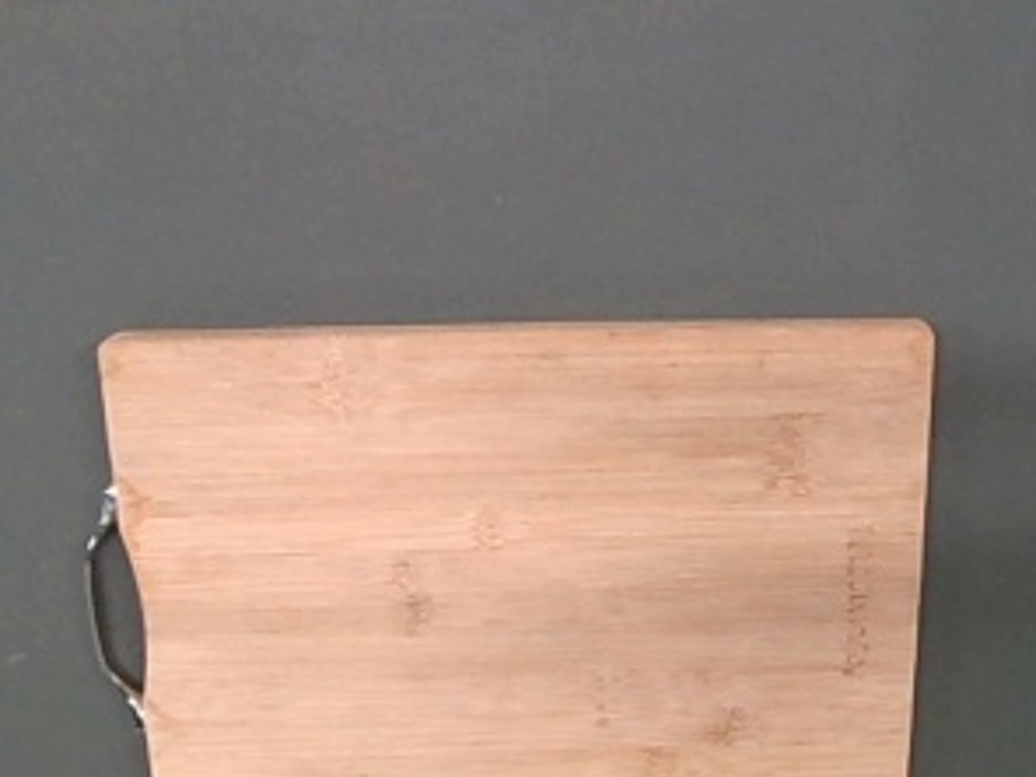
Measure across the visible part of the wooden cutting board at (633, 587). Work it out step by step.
Actual size: about 32.4 cm
Edge pixels: (143, 598), (919, 582)
Apparent size = sqrt((919 - 143)^2 + (598 - 582)^2) = 776 px
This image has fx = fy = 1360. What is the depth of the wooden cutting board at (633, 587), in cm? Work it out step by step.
Distance = focal length * actual size / apparent size = 1360 * 32.4 / 776 = 56.8 cm
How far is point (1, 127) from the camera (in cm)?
51.7
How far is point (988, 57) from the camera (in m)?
0.52
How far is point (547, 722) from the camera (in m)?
0.59
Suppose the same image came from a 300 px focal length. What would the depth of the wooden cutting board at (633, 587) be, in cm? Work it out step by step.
Distance = focal length * actual size / apparent size = 300 * 32.4 / 776 = 12.5 cm
